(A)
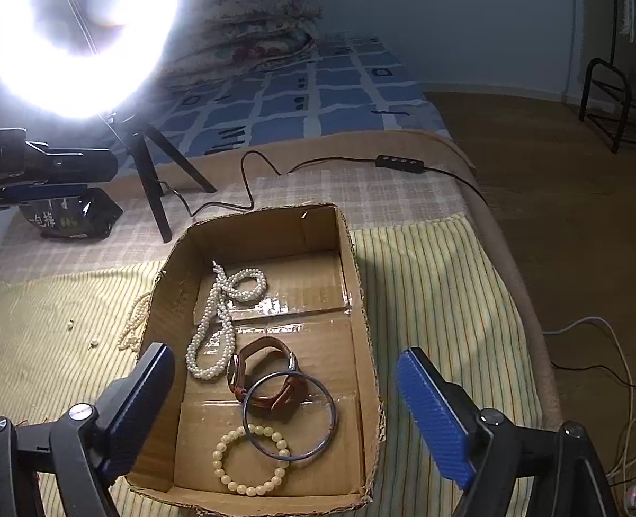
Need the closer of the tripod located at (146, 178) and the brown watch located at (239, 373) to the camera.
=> The brown watch
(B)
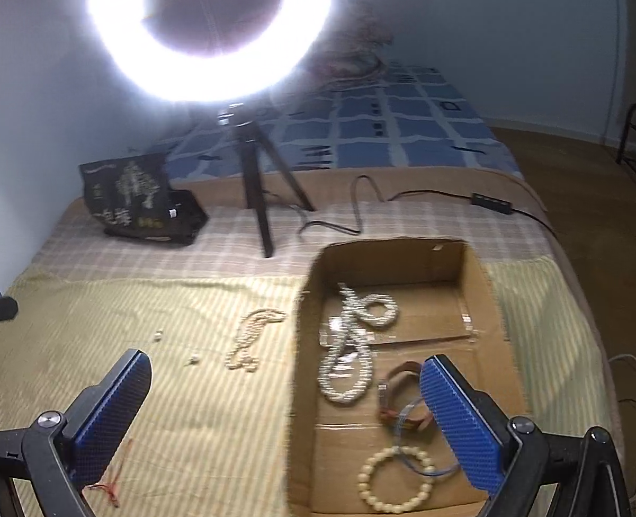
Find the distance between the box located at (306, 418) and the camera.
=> 24.2 centimeters
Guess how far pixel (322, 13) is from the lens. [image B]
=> 26.8 centimeters
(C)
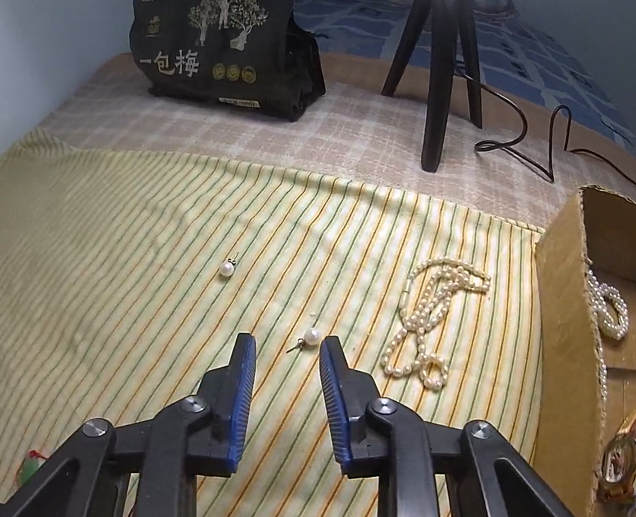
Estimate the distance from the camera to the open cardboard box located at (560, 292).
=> 13.8 centimeters
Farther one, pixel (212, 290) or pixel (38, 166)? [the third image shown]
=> Pixel (38, 166)
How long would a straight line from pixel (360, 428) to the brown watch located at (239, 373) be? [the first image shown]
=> 10.8 centimeters
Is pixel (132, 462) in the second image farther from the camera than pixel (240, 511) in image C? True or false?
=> True
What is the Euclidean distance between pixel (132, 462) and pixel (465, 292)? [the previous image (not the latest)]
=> 38.7 centimeters
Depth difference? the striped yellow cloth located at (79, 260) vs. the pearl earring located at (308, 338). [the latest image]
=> 3.0 centimeters
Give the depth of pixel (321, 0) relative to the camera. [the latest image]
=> 73.1 centimeters
